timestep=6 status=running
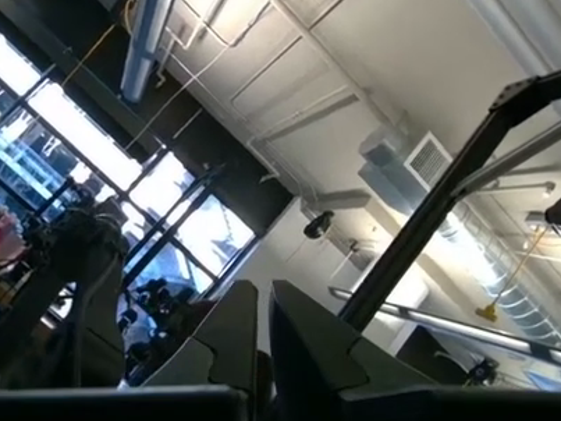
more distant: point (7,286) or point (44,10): point (44,10)
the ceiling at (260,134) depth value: 5.1 metres
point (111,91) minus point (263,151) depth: -0.8 metres
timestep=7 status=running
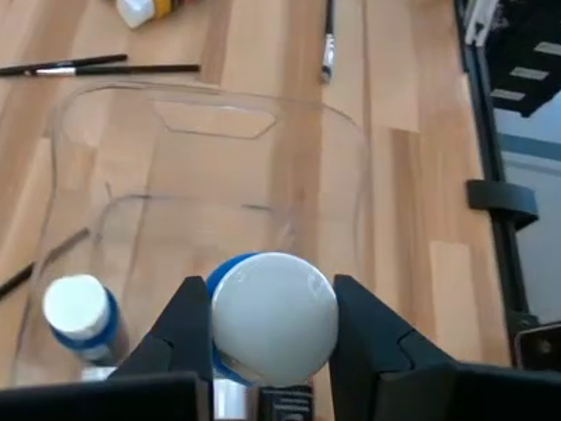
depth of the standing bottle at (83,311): 0.2 metres
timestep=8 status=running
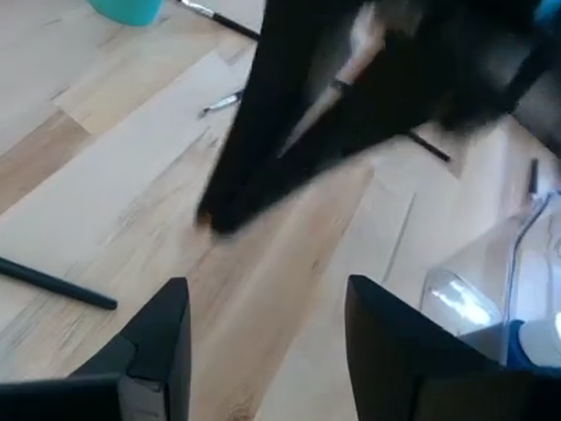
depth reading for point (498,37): 0.1 metres
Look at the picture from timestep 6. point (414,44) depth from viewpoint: 2.8 metres
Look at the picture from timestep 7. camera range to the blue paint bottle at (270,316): 0.1 metres
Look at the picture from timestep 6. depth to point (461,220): 3.4 metres
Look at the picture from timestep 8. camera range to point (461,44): 0.1 metres
